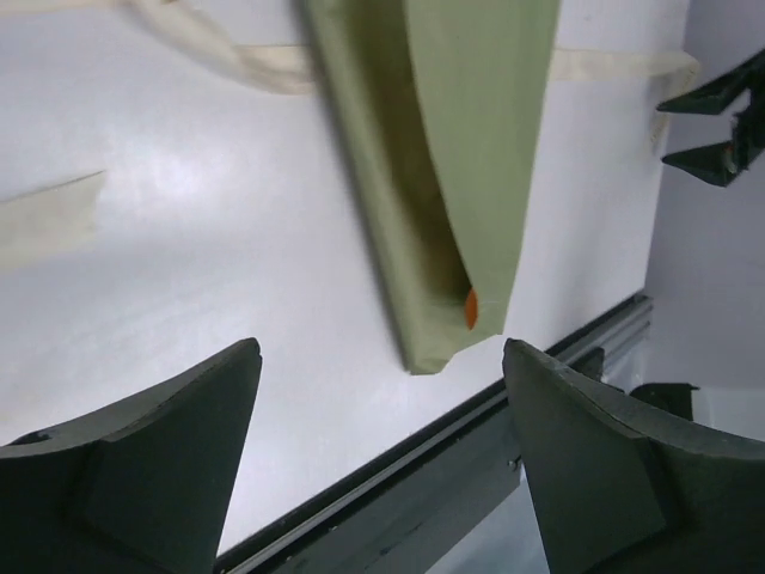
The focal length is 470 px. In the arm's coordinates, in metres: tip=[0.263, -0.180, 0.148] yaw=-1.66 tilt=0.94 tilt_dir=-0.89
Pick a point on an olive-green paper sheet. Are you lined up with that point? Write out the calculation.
Olive-green paper sheet: at (436, 80)
Going straight down, the gripper lands at: (199, 275)
Offset right in the image ≈ 0.125 m
Offset up in the image ≈ 0.100 m
Image right, in the arm's axes = (cos(yaw), sin(yaw)) = (cos(-1.66), sin(-1.66)) = (-0.089, -0.996)
Image up, in the arm's axes = (-sin(yaw), cos(yaw)) = (0.996, -0.089)
Move = offset right · image right + offset up · image up = 0.125 · (-0.089, -0.996) + 0.100 · (0.996, -0.089) = (0.088, -0.133) m
Goal = tip + move = (0.263, -0.180) + (0.088, -0.133) = (0.351, -0.313) m
Length of the move = √(0.088² + (-0.133)²) = 0.159 m
Lined up (within 0.02 m)? 0.159 ≥ 0.02, so no
